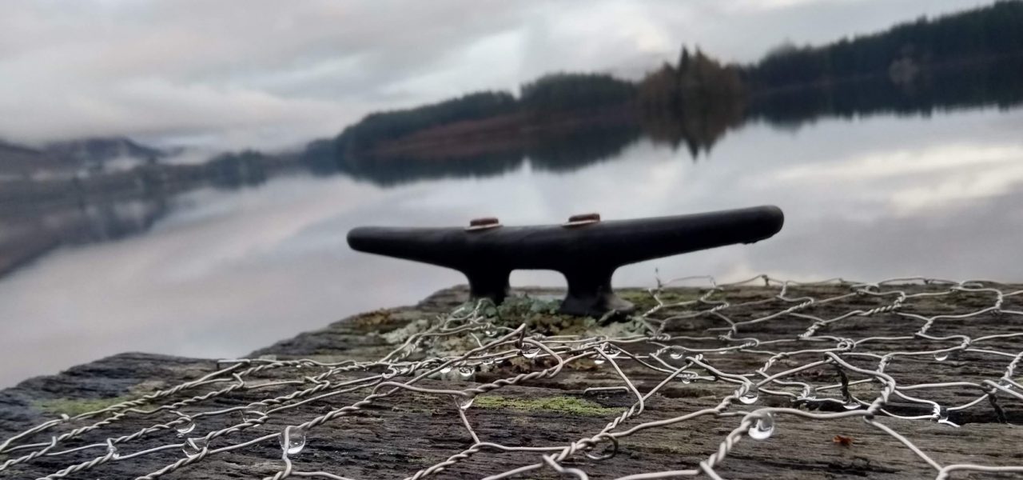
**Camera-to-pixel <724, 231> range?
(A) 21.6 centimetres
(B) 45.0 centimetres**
(B)

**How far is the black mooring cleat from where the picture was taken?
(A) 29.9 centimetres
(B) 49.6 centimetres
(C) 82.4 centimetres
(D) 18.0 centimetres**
(B)

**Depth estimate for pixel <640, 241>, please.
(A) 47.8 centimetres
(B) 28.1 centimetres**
(A)

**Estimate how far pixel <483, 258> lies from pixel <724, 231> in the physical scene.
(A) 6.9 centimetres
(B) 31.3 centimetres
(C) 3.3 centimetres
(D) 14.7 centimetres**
(D)

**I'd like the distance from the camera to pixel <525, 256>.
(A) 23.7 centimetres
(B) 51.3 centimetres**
(B)

